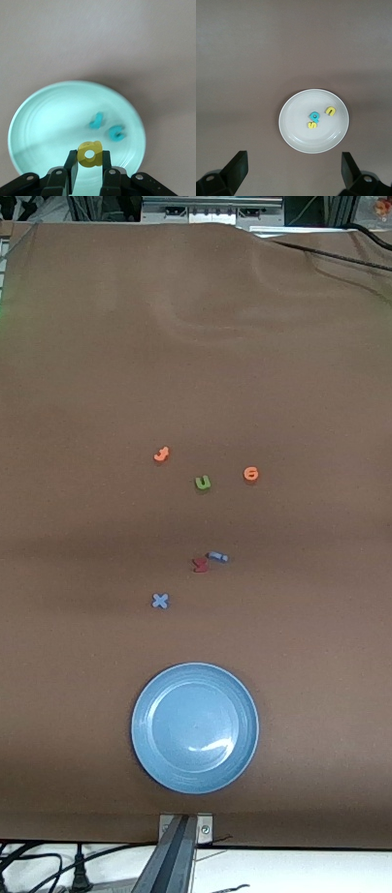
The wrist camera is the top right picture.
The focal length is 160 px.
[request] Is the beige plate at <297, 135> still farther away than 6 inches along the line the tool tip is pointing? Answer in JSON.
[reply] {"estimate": true}
